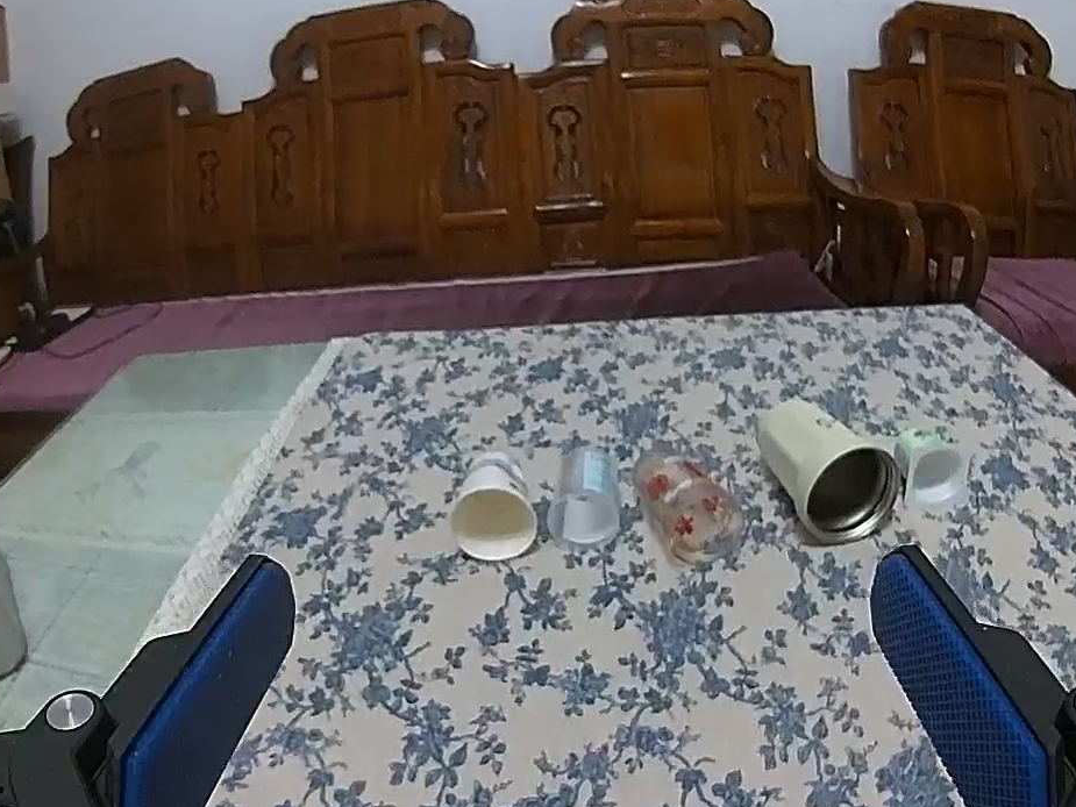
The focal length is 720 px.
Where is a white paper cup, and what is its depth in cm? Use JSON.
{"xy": [490, 522], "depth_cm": 57.3}
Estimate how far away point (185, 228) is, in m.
1.664
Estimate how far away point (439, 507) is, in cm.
64.8
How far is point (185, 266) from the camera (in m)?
1.682
